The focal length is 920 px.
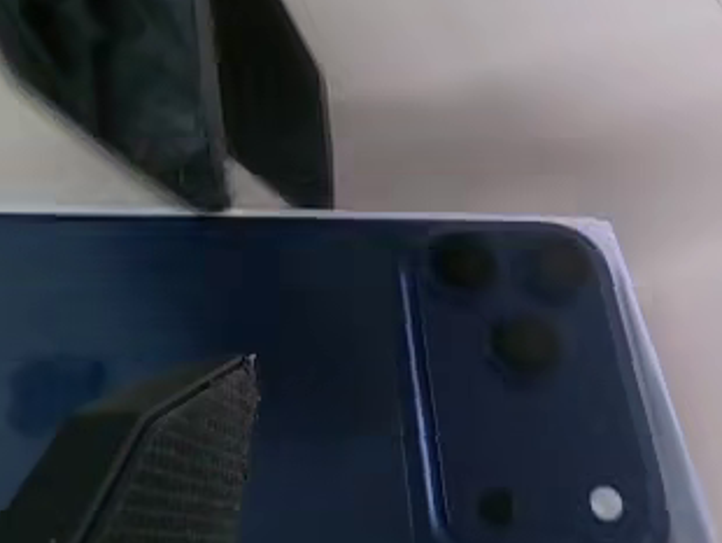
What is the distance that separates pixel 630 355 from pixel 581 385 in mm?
15

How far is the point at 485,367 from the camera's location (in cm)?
17.0

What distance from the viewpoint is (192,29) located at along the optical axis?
136mm

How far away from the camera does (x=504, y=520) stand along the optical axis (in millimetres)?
151

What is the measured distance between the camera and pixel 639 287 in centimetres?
20.8

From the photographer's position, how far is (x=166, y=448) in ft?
0.256

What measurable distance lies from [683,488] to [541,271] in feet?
0.168

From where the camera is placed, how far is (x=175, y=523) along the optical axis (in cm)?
7.8

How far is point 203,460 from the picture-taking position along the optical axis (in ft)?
0.280

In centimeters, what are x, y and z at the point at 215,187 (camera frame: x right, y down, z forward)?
(-2.4, -1.4, 15.9)

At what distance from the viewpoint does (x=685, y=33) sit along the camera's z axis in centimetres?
28.2

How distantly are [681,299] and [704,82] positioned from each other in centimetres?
9.1

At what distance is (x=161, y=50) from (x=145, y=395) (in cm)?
7.0

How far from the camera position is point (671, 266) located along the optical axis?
21.4 cm

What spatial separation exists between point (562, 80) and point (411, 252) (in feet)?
0.342

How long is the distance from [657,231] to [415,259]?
75mm

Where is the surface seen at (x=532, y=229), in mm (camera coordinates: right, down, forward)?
(36, -9, 190)

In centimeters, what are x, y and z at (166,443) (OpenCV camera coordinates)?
(-1.6, 1.4, 7.8)
